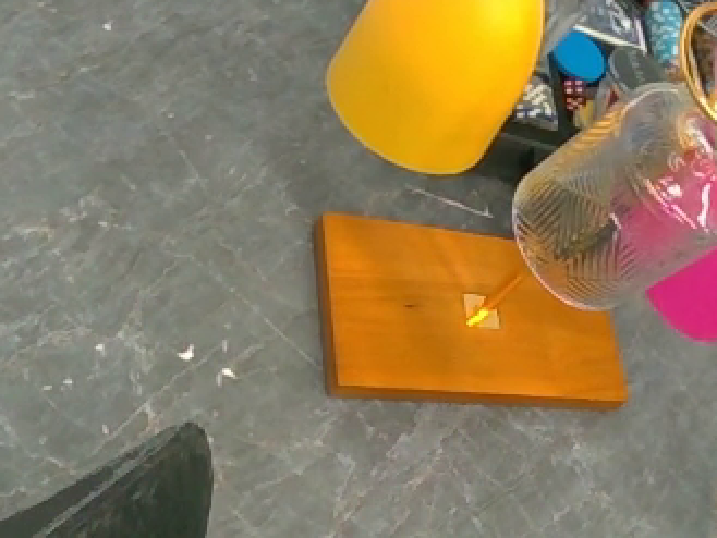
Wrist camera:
- camera-to-spot at pixel (14, 68) distance: 604 millimeters
- the spot at pixel (622, 373) camera range: 638 millimeters
- the spot at pixel (153, 375) distance from lens: 537 millimeters
